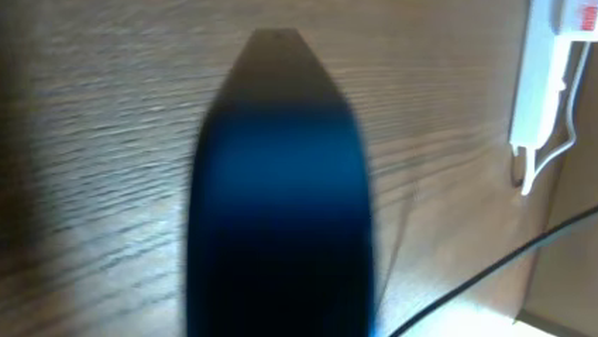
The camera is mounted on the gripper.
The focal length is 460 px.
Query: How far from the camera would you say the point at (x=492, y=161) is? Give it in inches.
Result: That's 15.6 in.
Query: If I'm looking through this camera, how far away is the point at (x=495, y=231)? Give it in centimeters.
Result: I'd estimate 47.6 cm.
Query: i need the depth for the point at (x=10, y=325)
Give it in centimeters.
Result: 9.9 cm from the camera.
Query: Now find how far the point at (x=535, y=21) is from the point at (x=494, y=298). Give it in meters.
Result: Approximately 0.343 m.
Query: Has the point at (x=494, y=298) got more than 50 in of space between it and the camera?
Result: No
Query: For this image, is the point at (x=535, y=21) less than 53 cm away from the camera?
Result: Yes
